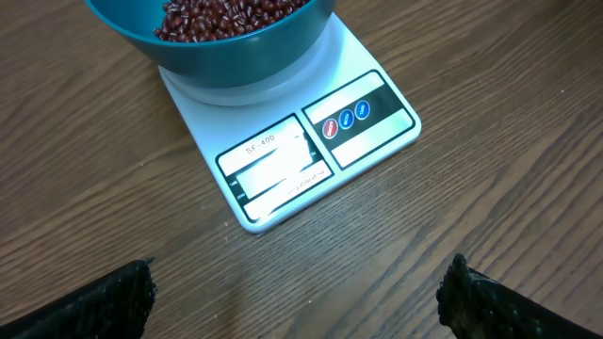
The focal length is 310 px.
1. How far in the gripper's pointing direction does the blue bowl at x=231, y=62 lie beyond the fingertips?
11.0 cm.
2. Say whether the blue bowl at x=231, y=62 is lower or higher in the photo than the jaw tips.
Higher.
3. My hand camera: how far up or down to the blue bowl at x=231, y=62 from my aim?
Up 5.1 cm.
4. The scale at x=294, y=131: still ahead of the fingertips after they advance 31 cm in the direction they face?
No.
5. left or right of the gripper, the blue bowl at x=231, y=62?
Left.
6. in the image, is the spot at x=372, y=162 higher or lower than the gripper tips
Higher.
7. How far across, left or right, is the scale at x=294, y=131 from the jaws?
Left 0.5 cm.
